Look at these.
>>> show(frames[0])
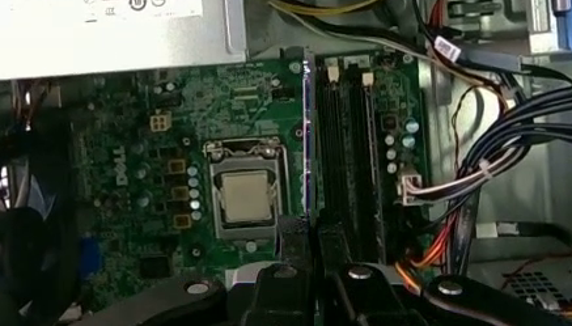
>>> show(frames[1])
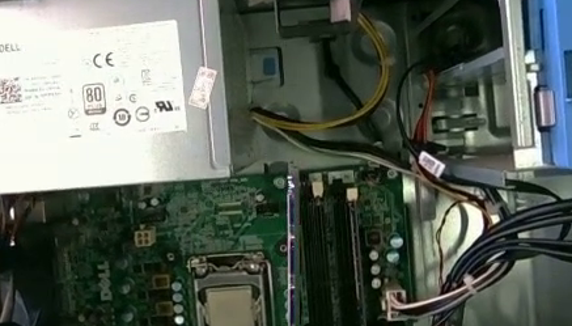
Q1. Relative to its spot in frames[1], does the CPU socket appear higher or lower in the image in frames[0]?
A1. Higher.

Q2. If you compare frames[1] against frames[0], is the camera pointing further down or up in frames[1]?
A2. Up.

